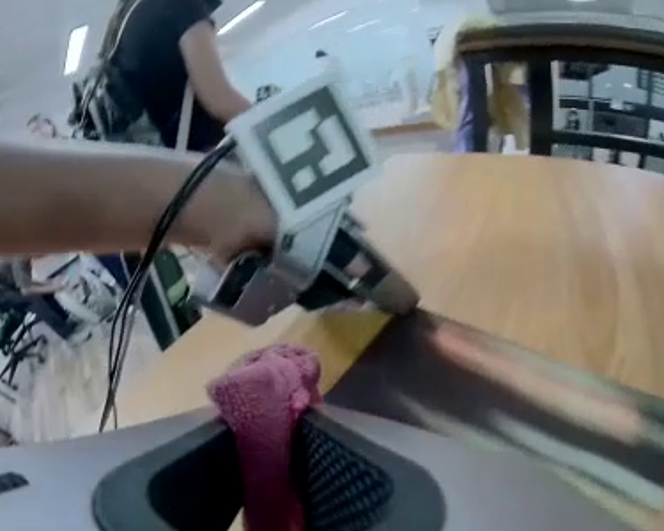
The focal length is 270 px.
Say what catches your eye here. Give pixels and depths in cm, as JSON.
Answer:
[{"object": "cloth", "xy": [262, 468], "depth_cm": 8.0}]

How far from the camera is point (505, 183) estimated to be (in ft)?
1.355

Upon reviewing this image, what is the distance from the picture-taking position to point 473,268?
27.1cm

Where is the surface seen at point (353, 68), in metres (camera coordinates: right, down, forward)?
(0.516, -3.608, 4.333)

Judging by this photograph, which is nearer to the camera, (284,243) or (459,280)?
(284,243)

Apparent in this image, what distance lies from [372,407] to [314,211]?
5.45 inches

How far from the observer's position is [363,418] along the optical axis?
0.090m

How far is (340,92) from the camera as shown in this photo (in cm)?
13.5

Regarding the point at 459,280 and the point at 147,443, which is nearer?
the point at 147,443

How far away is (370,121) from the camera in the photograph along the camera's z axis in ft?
3.929

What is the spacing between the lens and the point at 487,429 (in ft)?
0.478

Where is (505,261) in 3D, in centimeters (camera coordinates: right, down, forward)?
(18.5, -0.5, 26.8)

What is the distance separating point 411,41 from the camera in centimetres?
376.5

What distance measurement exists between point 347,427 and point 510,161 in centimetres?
59.7

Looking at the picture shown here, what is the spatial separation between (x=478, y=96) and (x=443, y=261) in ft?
1.840

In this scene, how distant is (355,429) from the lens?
0.080 m

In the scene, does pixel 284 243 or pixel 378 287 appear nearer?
pixel 284 243

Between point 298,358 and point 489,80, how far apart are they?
798 mm
